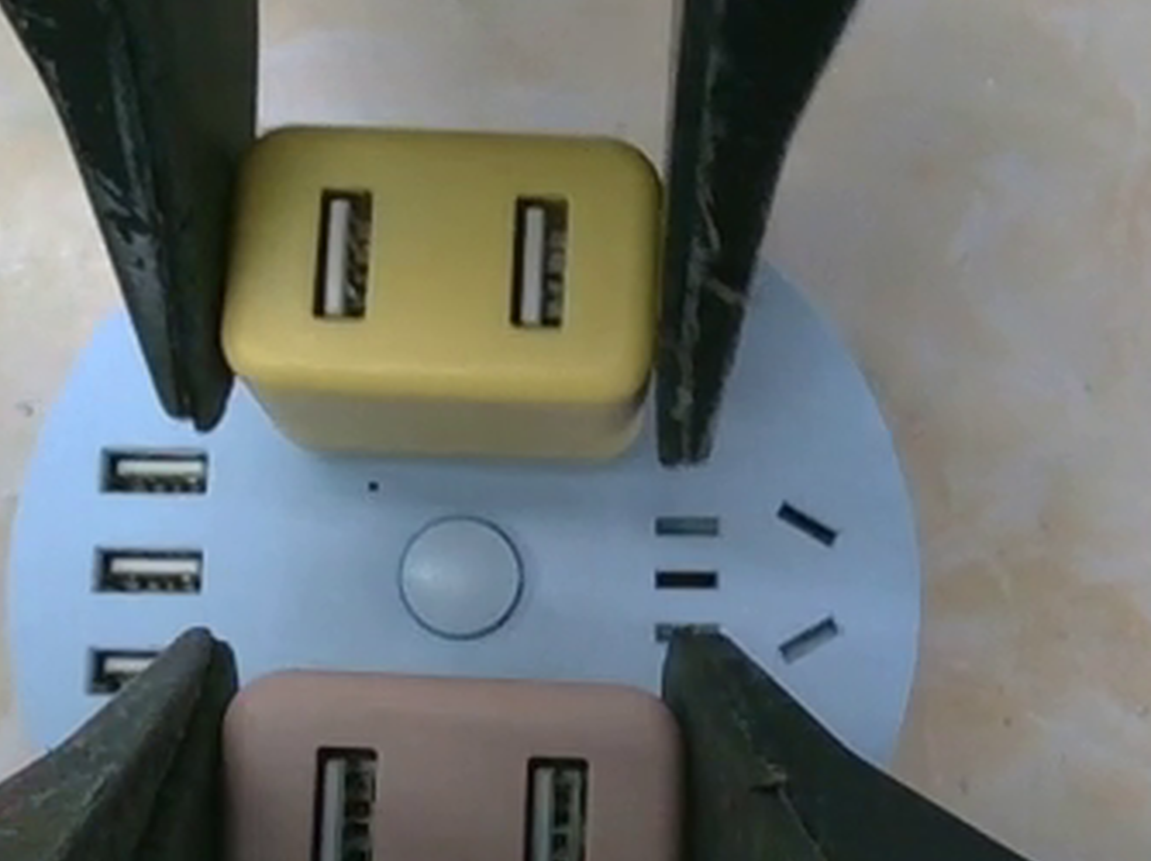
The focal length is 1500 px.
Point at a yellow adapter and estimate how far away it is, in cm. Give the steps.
Position in the image: (439, 301)
Edges: (435, 452), (448, 136)
Apparent span = √((448 − 435)² + (452 − 136)²) = 316 px
Real span ≈ 3.1 cm
Depth = focal length × real span ÷ apparent span = 1500 × 3.1 ÷ 316 = 14.7 cm
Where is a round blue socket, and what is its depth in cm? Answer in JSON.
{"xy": [360, 563], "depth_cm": 18.1}
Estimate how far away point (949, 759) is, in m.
0.204
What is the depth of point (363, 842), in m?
0.127
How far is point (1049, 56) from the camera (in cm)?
21.2
